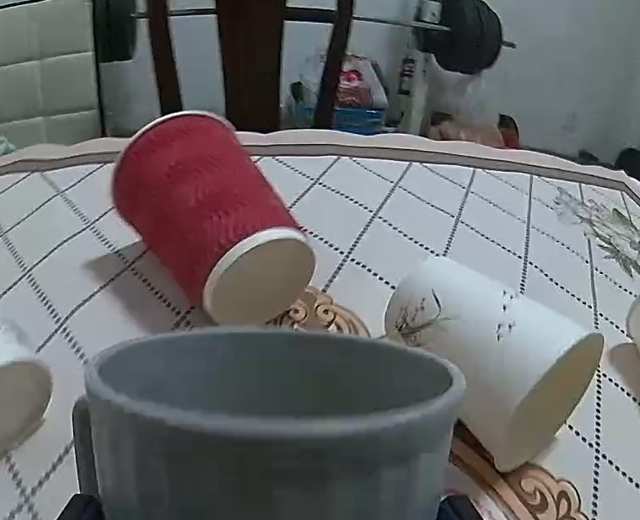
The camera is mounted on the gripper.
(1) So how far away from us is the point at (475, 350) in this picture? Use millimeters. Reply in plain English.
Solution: The depth at the point at (475, 350) is 204 millimeters.
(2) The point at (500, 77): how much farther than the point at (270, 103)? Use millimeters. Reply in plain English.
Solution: Compared with the point at (270, 103), the point at (500, 77) is farther from the lens by 1292 millimeters.
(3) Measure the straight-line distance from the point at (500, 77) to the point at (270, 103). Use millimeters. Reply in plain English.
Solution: Taking depth into account, the point at (500, 77) and the point at (270, 103) are 1732 millimeters apart.
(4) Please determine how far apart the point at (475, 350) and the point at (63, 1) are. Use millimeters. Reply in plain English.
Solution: The distance from the point at (475, 350) to the point at (63, 1) is 1175 millimeters.
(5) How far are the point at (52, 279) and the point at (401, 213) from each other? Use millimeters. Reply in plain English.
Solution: The direct distance between the point at (52, 279) and the point at (401, 213) works out to 252 millimeters.
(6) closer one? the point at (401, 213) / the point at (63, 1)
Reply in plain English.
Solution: Between the point at (401, 213) and the point at (63, 1), the lens is nearest to the point at (401, 213).
